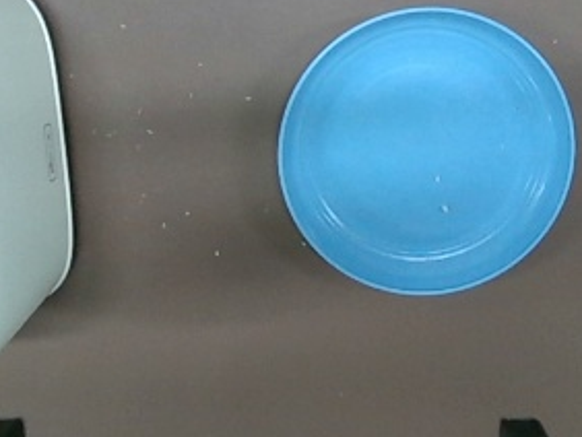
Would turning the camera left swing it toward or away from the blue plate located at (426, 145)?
Away from.
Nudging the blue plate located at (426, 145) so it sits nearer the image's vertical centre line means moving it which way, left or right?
Left.
